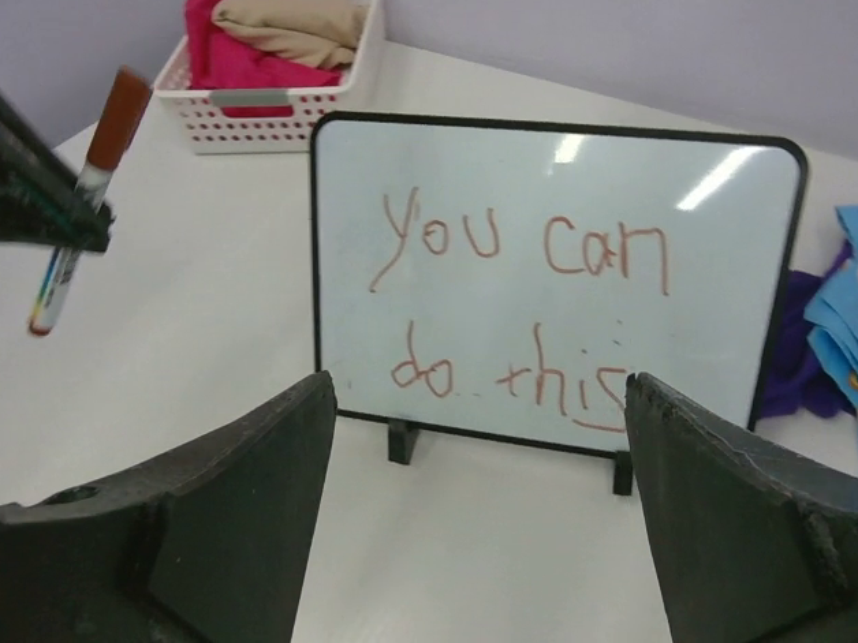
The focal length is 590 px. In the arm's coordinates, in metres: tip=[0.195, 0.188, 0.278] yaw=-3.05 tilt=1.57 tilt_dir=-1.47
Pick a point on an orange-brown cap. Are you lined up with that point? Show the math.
Orange-brown cap: at (131, 90)
Spot straight below the gripper: (502, 624)
Error right in the picture ≈ -0.126 m
Error up in the picture ≈ 0.115 m
Picture right, in the arm's axes = (cos(yaw), sin(yaw)) = (cos(-3.05), sin(-3.05)) = (-0.996, -0.091)
Picture up, in the arm's axes = (-sin(yaw), cos(yaw)) = (0.091, -0.996)
Move = error right × picture right + error up × picture up = -0.126 × (-0.996, -0.091) + 0.115 × (0.091, -0.996) = (0.136, -0.103) m
New position = tip + move = (0.195, 0.188) + (0.136, -0.103) = (0.331, 0.085) m
Length of the move = √(0.136² + (-0.103)²) = 0.171 m
Lined up (within 0.02 m)? 0.171 ≥ 0.02, so no
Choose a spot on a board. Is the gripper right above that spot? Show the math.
Board: at (554, 257)
Spot straight below the gripper: (502, 624)
Error right in the picture ≈ 0.037 m
Error up in the picture ≈ 0.177 m
Picture right, in the arm's axes = (cos(yaw), sin(yaw)) = (cos(-3.05), sin(-3.05)) = (-0.996, -0.091)
Picture up, in the arm's axes = (-sin(yaw), cos(yaw)) = (0.091, -0.996)
Move = error right × picture right + error up × picture up = 0.037 × (-0.996, -0.091) + 0.177 × (0.091, -0.996) = (-0.021, -0.180) m
New position = tip + move = (0.195, 0.188) + (-0.021, -0.180) = (0.174, 0.008) m
Length of the move = √((-0.021)² + (-0.180)²) = 0.181 m
Lined up (within 0.02 m)? 0.181 ≥ 0.02, so no
